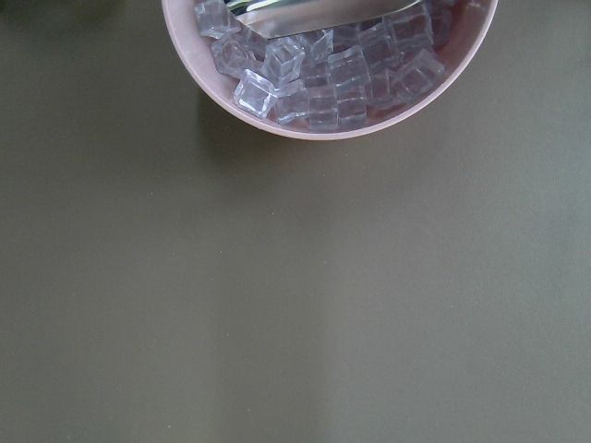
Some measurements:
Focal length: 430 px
Input: depth from camera for the surface at (464, 192)
Round it.
Output: 33 centimeters
Input: Estimate the distance between the camera and the surface at (20, 361). Round it.
Output: 38 centimeters
Input: Give the depth of the surface at (368, 236) relative to the camera. Round it.
Output: 34 centimeters
